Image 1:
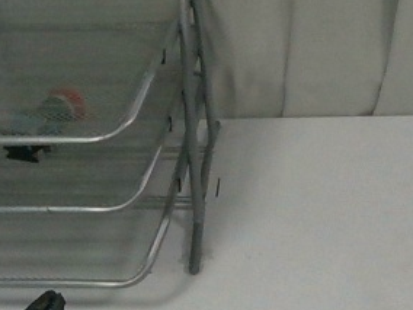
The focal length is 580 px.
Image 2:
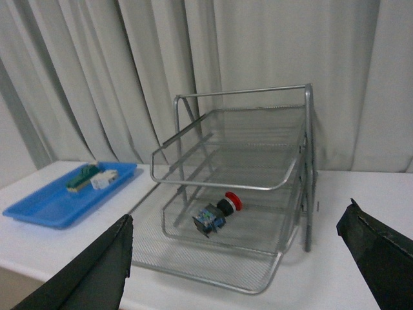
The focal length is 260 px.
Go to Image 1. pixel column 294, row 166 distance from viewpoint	63 centimetres
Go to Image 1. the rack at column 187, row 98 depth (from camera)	48 centimetres
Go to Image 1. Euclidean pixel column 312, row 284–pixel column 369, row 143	25 centimetres
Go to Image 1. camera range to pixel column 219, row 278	49 centimetres
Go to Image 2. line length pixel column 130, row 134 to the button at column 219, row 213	49 centimetres
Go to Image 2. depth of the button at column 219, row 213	51 centimetres
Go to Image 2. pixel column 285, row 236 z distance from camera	36 centimetres
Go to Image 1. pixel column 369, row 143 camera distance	67 centimetres
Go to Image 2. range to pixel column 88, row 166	90 centimetres
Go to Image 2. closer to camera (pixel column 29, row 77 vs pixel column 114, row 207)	pixel column 114, row 207
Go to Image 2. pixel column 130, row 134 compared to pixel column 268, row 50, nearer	pixel column 268, row 50
